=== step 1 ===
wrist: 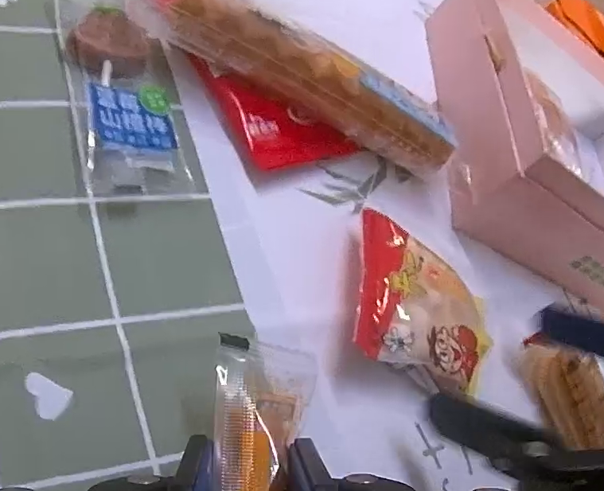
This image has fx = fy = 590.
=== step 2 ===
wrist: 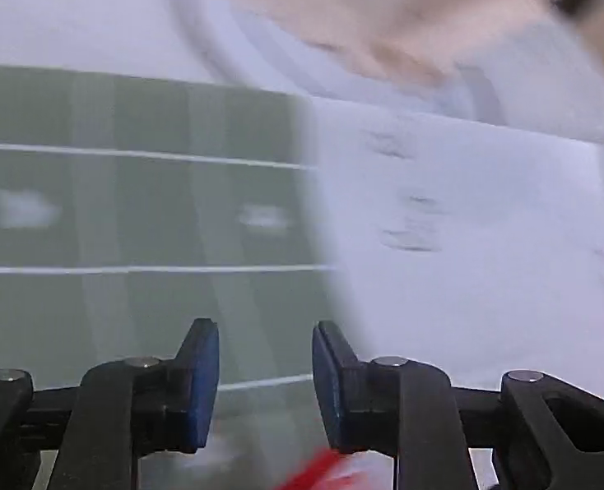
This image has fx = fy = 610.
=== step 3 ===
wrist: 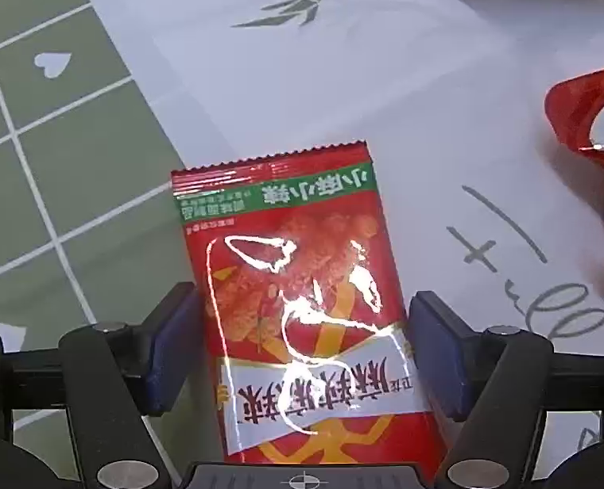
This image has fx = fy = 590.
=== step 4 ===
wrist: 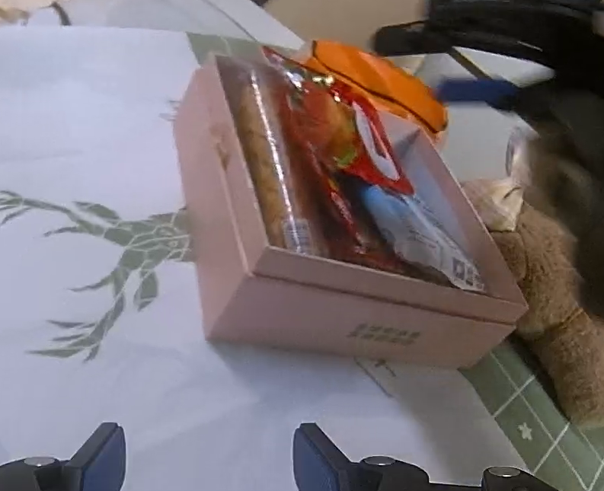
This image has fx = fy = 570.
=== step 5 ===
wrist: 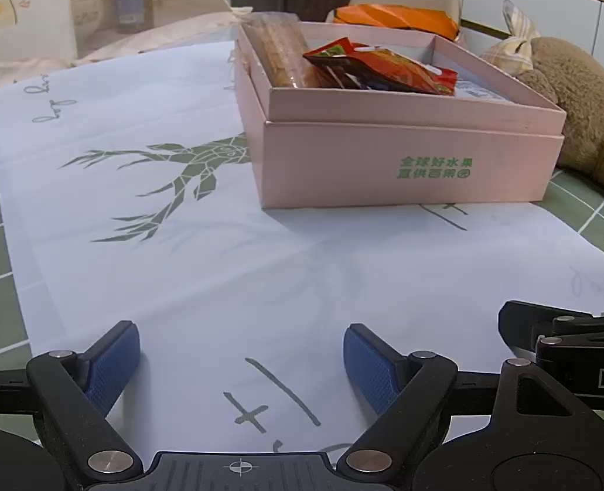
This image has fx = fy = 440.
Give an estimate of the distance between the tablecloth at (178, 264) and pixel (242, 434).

9.0cm

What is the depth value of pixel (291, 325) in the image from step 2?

23.5cm

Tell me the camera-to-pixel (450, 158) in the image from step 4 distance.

130.0cm

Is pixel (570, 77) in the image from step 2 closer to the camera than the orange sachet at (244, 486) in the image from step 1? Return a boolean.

false

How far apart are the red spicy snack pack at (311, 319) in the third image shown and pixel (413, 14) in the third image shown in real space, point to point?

14.1cm

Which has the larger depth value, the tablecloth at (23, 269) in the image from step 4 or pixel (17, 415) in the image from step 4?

the tablecloth at (23, 269) in the image from step 4

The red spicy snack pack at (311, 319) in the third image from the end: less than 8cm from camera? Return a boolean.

false

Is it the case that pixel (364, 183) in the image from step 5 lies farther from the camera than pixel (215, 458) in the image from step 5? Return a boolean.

true

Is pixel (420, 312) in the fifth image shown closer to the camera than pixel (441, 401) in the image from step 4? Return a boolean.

true

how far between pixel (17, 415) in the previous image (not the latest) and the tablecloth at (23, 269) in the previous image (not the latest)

8.2cm

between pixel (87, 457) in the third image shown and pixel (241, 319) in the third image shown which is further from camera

pixel (241, 319) in the third image shown

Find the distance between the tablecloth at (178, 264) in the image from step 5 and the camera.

19.6cm

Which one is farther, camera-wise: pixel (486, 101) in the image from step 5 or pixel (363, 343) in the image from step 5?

pixel (486, 101) in the image from step 5

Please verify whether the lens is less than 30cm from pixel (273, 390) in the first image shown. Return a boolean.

true

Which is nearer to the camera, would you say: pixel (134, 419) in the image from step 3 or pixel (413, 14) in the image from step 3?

pixel (134, 419) in the image from step 3

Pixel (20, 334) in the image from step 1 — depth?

16.8cm

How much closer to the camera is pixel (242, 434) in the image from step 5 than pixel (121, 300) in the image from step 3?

3.6cm

